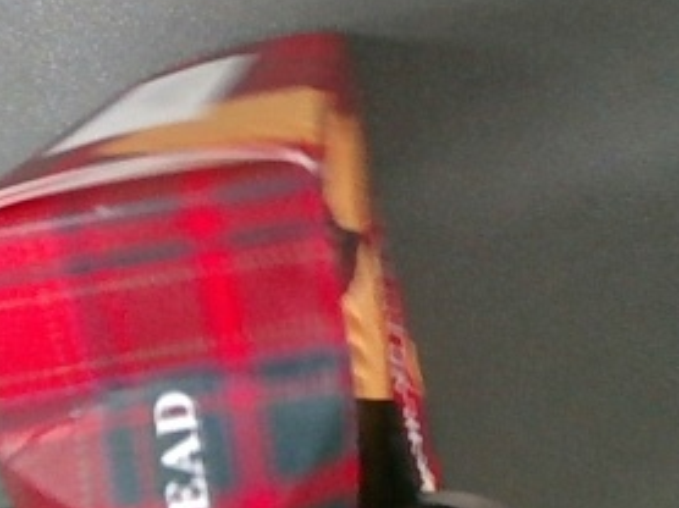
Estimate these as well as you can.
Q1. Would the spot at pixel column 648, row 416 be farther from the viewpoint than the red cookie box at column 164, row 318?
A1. Yep

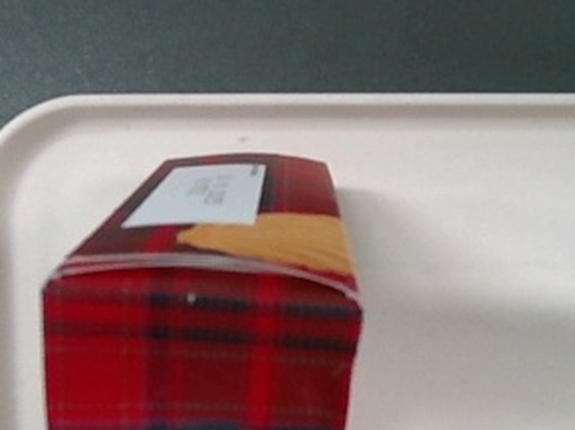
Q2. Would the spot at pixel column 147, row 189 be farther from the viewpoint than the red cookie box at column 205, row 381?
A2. Yep

